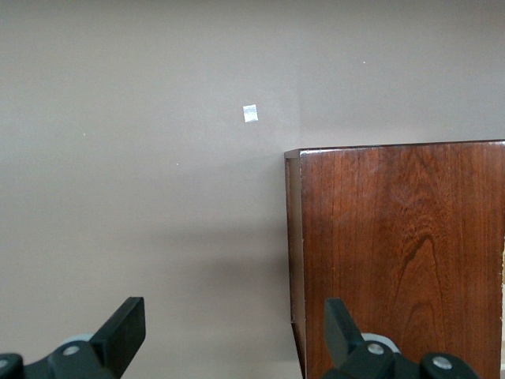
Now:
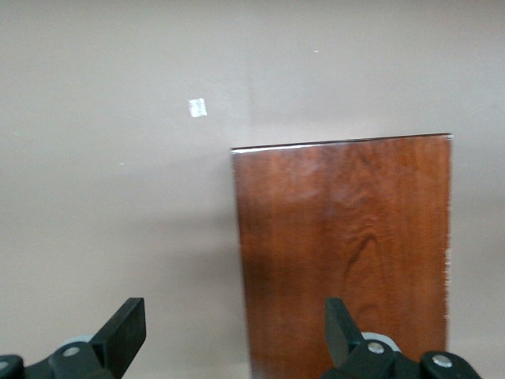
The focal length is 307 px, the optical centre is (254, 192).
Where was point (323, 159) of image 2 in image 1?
[384, 161]
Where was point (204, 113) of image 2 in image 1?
[256, 118]
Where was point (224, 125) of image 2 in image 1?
[275, 130]
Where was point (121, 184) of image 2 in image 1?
[176, 183]
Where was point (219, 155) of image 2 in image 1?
[269, 159]
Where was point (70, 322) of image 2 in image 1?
hidden
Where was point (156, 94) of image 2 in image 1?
[213, 100]
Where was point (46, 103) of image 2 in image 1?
[112, 107]
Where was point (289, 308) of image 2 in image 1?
[347, 302]
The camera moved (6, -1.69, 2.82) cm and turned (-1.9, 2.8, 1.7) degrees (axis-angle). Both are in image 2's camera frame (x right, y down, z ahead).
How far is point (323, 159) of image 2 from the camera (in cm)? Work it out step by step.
Match in image 1: (384, 161)
Lens distortion: small
With the camera's turn undone = (384, 161) rotated by (1.9, -2.8, -1.7) degrees = (366, 148)
Parallax in x = 366 - 323 = 43 px
Pixels from centre = 366 - 254 = 112 px
Depth = (focal length · move right - pixels from centre · move ahead) / parallax = (307 · 6 - 112 · 2.82) / 43 = (1842 - 315.84) / 43 = 1526.16 / 43 = 35.5 cm
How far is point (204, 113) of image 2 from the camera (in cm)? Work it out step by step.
Match in image 1: (256, 118)
Lens distortion: small
With the camera's turn undone = (256, 118) rotated by (1.9, -2.8, -1.7) degrees = (239, 107)
Parallax in x = 239 - 204 = 35 px
Pixels from centre = 239 - 254 = -15 px
Depth = (focal length · move right - pixels from centre · move ahead) / parallax = (307 · 6 - (-15) · 2.82) / 35 = (1842 - (-42.3)) / 35 = 1884.3 / 35 = 53.8 cm
